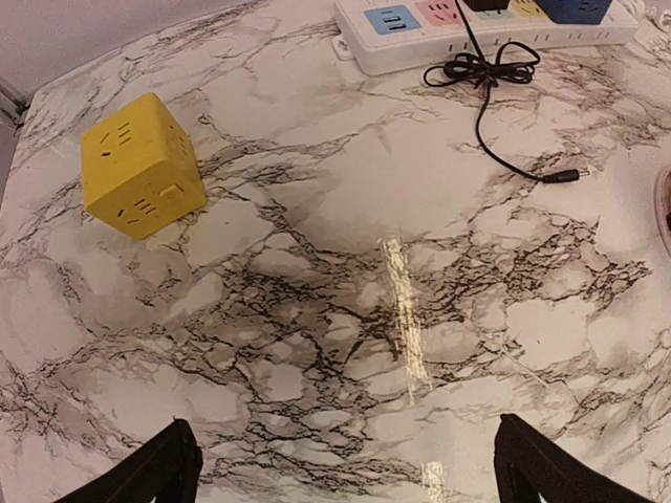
Compared with the jaws, is the white power strip on the left or the right?
Right

Checking: how far is the white power strip from my camera right now?
~21.0 cm

Where does the white power strip lie vertically with respect to the gripper's line of approach, according to the wrist camera?
13.9 cm up

